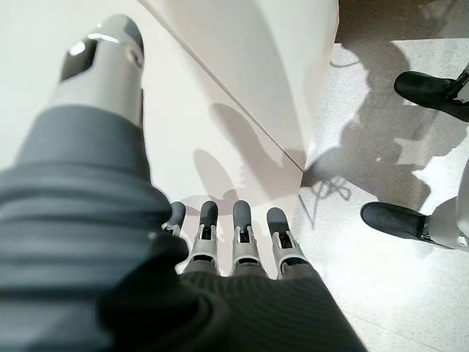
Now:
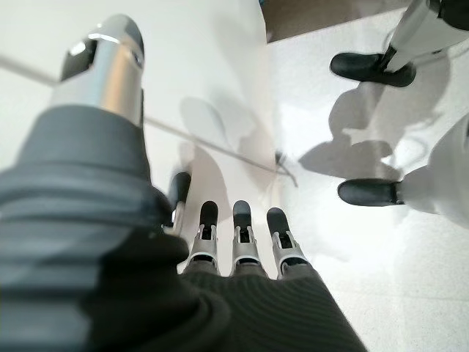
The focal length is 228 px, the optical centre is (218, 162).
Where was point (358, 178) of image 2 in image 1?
[388, 203]
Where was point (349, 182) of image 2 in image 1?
[375, 204]
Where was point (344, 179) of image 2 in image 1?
[372, 199]
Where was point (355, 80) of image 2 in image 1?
[418, 103]
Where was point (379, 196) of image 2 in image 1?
[404, 226]
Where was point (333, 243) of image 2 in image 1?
[339, 258]
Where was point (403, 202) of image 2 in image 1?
[428, 238]
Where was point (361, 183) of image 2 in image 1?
[388, 208]
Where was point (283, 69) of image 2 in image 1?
[343, 72]
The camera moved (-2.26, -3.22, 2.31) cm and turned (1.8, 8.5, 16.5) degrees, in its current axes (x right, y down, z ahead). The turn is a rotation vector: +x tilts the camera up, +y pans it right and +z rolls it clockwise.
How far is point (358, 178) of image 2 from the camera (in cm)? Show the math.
Match in image 1: (388, 203)
Lens distortion: too large to triangulate
Depth ~ 59.7 cm
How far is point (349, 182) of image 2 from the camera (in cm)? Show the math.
Match in image 1: (375, 204)
Lens distortion: too large to triangulate
Depth ~ 59.2 cm
